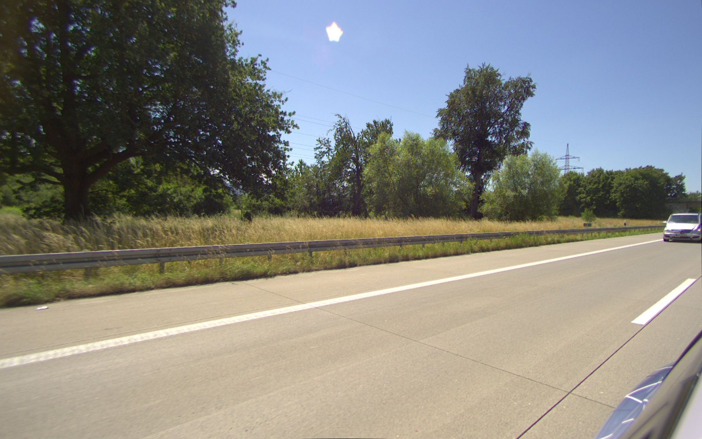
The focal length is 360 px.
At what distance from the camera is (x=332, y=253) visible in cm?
1117

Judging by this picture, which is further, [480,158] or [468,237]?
[480,158]

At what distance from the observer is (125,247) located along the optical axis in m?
8.34

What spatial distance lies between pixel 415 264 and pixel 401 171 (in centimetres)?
2219

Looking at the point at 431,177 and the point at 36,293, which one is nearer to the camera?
the point at 36,293

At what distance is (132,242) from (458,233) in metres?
11.9

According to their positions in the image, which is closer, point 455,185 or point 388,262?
point 388,262

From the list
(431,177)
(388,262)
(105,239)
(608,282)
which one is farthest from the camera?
(431,177)

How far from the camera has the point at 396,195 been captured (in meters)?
34.0

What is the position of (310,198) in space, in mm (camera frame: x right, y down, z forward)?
(-4592, -2031, 46156)

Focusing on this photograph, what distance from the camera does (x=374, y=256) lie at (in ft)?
37.6

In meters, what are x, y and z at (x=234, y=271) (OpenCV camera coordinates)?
(-2.60, 1.27, 8.45)

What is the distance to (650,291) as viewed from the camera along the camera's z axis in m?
7.12

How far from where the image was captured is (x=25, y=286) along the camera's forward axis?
6113mm

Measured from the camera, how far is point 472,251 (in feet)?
48.9

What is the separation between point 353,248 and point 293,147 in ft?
28.4

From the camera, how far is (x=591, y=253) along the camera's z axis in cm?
1441

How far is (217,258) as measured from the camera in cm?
853

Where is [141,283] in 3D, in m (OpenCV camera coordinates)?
(-4.07, 1.30, 7.20)

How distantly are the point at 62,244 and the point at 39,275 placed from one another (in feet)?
2.23

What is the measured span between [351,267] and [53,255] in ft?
21.5

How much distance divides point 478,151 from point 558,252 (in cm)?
3994

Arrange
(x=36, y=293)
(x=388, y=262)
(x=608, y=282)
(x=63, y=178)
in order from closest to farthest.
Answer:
(x=36, y=293) → (x=608, y=282) → (x=388, y=262) → (x=63, y=178)
